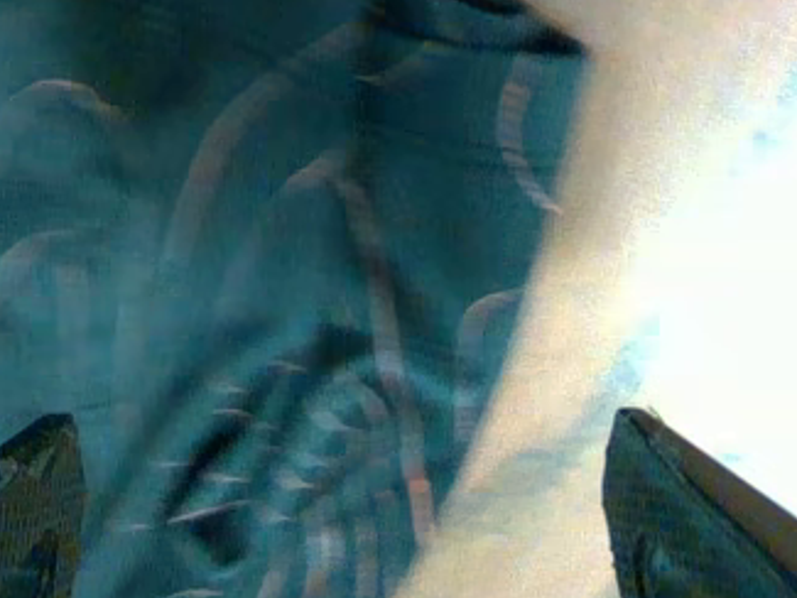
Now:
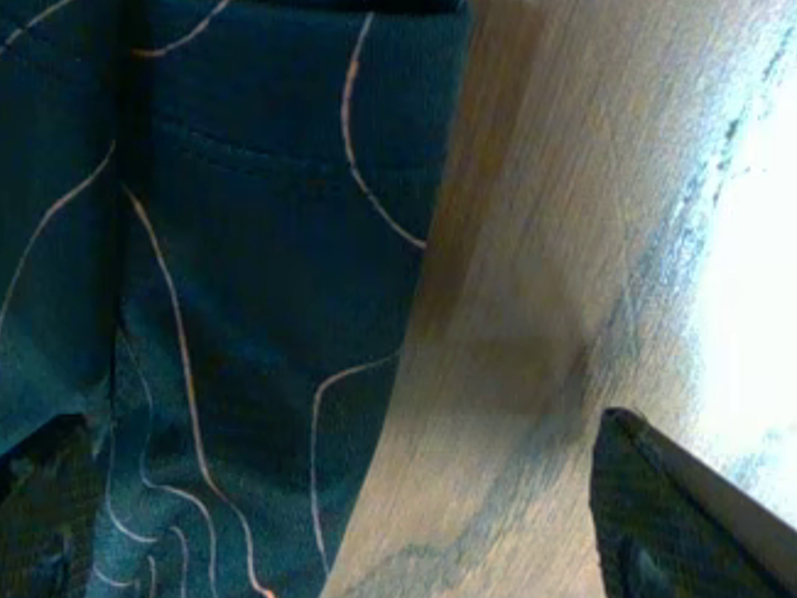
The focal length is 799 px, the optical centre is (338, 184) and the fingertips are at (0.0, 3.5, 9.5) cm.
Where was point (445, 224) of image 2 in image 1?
[567, 194]
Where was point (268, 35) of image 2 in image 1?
[452, 65]
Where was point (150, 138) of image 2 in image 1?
[367, 132]
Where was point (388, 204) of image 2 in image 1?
[529, 180]
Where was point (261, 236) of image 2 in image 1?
[442, 197]
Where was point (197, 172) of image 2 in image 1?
[398, 156]
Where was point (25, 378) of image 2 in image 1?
[251, 309]
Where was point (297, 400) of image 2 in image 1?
[451, 320]
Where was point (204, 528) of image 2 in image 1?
[385, 419]
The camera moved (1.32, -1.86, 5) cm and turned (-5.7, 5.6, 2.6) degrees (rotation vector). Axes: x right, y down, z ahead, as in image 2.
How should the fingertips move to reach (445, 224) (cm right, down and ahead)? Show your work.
Match in image 1: (567, 194)
Lens distortion: small
With the camera's turn undone = (567, 194) rotated by (5.7, -5.6, -2.6) degrees = (484, 106)
Disparity in y = 106 - 224 = -118 px
Pixels from centre = 106 - 184 = -78 px
Depth = (focal length × move down - pixels from centre × move ahead) / disparity = (799 × (-1.86) - (-78) × 5) / (-118) = (-1486.14 - (-390)) / (-118) = -1096.14 / (-118) = 9.3 cm
Right of the camera = (x - centre x) × depth / focal length = (445 - 338) × 9.3 / 799 = 1.2 cm
Down from the camera = (y - centre y) × depth / focal length = (224 - 184) × 9.3 / 799 = 0.5 cm
From the fingertips = (right, down, depth) - fingertips = (1.2, 0.5, 9.3) - (0.0, 3.5, 9.5) = (1.2, -3.0, -0.2) cm
Between the fingers? no
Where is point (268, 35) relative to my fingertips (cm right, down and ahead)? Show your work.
Match in image 1: (452, 65)
Lens distortion: small
With the camera's turn undone = (452, 65) rotated by (5.7, -5.6, -2.6) degrees = (367, -20)
Disparity in x = 367 - 268 = 99 px
Pixels from centre = 367 - 338 = 29 px
Depth = (focal length × move right - pixels from centre × move ahead) / disparity = (799 × 1.32 - 29 × 5) / 99 = (1054.68 - 145) / 99 = 909.68 / 99 = 9.2 cm
Right of the camera = (x - centre x) × depth / focal length = (268 - 338) × 9.2 / 799 = -0.8 cm
Down from the camera = (y - centre y) × depth / focal length = (35 - 184) × 9.2 / 799 = -1.7 cm
From the fingertips = (right, down, depth) - fingertips = (-0.8, -1.7, 9.2) - (0.0, 3.5, 9.5) = (-0.8, -5.2, -0.3) cm
Between the fingers? no
